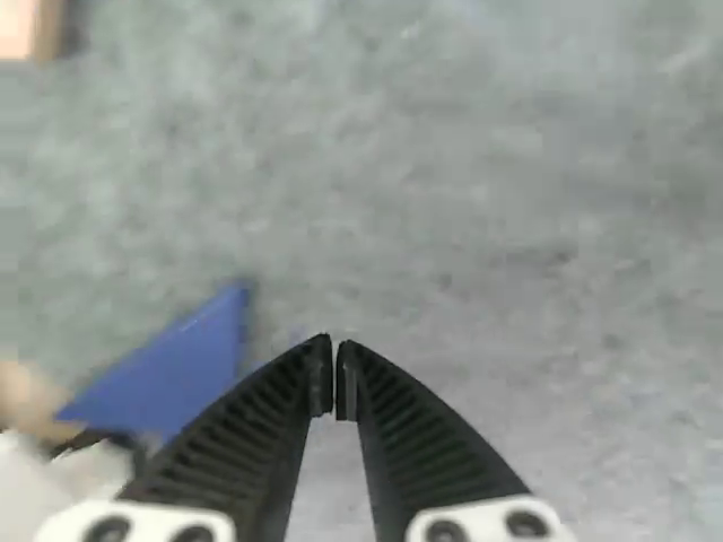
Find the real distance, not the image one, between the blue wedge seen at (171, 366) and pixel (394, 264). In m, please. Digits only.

0.07

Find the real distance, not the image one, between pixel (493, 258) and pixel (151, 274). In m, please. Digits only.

0.09

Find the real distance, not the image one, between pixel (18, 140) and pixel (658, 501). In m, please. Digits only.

0.21

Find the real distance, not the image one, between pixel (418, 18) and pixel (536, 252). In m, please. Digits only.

0.06

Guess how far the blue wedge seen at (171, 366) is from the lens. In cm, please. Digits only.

14

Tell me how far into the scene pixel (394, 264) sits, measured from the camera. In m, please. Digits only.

0.13

